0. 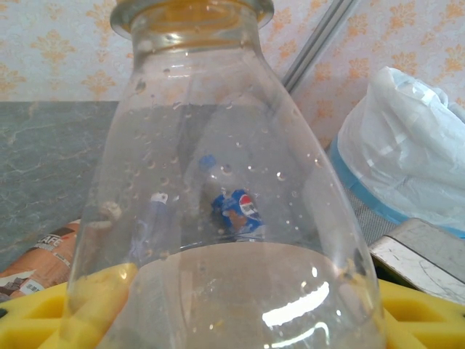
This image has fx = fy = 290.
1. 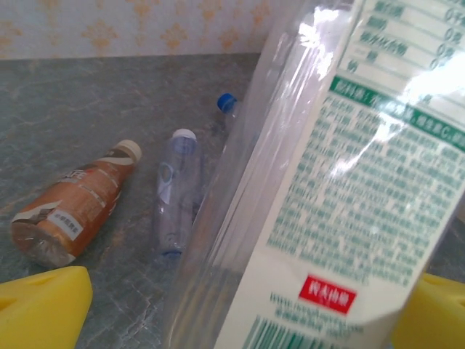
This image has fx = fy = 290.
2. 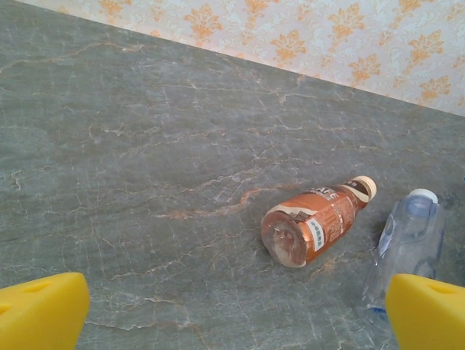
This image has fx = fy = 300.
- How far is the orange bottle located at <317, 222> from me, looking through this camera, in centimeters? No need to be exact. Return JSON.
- {"value_cm": 26}
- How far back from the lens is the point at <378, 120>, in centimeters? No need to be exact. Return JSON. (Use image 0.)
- {"value_cm": 39}
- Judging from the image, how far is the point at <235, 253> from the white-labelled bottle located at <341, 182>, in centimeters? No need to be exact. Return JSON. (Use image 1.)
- {"value_cm": 3}
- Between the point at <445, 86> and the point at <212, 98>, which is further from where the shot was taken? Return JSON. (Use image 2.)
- {"value": "point at <445, 86>"}
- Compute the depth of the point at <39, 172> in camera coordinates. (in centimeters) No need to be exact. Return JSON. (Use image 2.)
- {"value_cm": 29}
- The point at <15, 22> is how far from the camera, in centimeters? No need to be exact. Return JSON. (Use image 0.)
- {"value_cm": 39}
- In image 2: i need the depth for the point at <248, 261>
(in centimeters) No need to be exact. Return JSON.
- {"value_cm": 29}
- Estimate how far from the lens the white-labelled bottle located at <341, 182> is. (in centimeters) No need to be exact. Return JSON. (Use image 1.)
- {"value_cm": 6}
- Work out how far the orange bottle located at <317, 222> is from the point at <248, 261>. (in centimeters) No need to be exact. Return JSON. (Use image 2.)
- {"value_cm": 8}
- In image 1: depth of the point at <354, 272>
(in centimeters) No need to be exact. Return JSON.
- {"value_cm": 6}
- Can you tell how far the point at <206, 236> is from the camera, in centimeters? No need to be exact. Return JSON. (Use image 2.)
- {"value_cm": 30}
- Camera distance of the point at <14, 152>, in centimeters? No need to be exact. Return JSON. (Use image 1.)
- {"value_cm": 33}
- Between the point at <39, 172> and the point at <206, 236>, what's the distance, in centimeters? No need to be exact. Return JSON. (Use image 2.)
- {"value_cm": 17}
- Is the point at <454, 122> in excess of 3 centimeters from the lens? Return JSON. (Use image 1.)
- {"value": true}
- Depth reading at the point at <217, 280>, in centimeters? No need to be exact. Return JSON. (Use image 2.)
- {"value_cm": 27}
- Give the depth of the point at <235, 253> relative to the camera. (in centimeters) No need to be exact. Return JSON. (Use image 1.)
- {"value_cm": 7}
